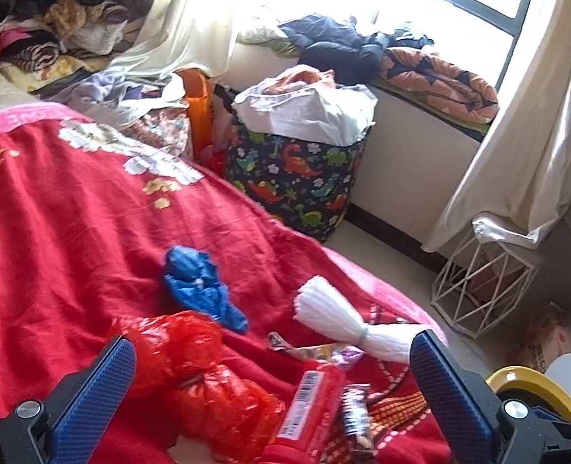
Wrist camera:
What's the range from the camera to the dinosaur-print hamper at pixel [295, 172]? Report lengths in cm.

116

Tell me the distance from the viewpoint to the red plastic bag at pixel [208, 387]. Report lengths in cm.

18

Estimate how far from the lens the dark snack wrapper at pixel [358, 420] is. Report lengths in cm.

20

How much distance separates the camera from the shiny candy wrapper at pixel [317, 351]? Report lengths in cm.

26

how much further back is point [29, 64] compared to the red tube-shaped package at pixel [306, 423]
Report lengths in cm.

80

